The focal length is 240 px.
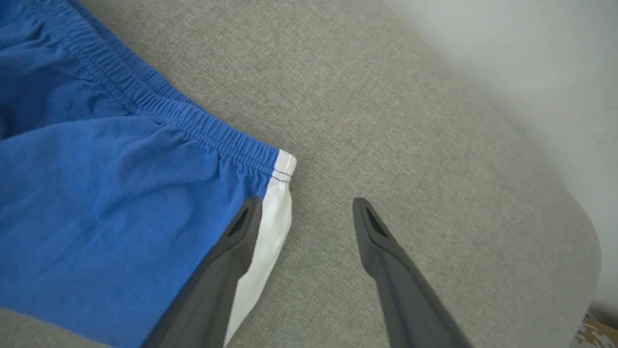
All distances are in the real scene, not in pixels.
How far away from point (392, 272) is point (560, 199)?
12.05 inches

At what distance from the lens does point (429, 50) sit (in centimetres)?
22.1

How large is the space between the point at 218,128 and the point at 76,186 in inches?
3.43

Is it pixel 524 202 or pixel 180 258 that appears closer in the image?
pixel 180 258

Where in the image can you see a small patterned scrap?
(591,331)

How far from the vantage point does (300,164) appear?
0.176 metres

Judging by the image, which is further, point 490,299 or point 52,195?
point 490,299

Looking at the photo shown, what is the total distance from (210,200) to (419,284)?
0.418 feet

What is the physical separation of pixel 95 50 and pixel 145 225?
0.111 metres

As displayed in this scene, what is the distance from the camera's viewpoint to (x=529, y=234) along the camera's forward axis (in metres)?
0.227

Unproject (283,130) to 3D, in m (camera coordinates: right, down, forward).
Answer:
(-0.017, -0.031, 0.176)

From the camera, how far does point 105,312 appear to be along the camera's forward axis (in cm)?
13.3

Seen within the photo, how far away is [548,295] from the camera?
0.229 m

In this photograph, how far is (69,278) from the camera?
5.13 inches

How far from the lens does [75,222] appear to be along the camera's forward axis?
0.438ft

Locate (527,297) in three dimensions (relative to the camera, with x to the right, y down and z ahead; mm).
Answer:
(214, 120, 220)

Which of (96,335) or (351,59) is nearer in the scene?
(96,335)

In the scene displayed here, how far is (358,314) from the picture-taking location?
178 millimetres
